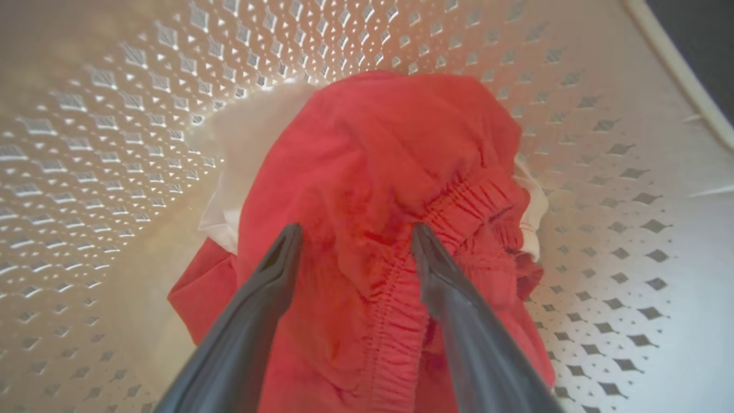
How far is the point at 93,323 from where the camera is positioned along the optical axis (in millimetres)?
154

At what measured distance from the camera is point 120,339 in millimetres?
163

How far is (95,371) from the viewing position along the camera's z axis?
0.150m

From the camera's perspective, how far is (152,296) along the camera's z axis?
0.172m

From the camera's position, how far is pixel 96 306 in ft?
0.510

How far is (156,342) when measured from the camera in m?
0.169
